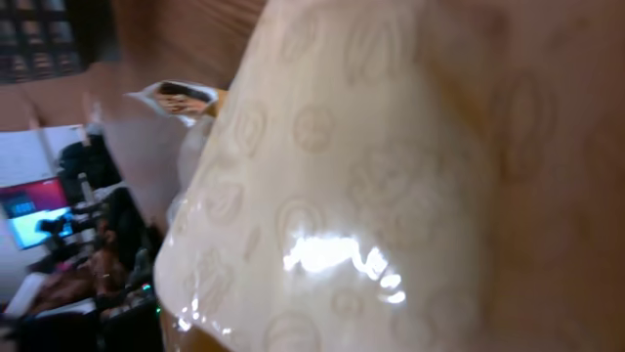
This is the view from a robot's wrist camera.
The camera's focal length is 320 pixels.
Is the spot at (162, 24) in front of the spot at (67, 167), as seen from the camera? Reply YES or NO.
Answer:
YES.
Work out how far the spot at (67, 88) is from the camera's viewpoint. Tell me briefly.
Answer:
Roughly 0.670 metres.
How far does the spot at (122, 85) sit from the spot at (67, 88)? Tell me briefly.
Answer:
Around 0.378 metres, point to point.
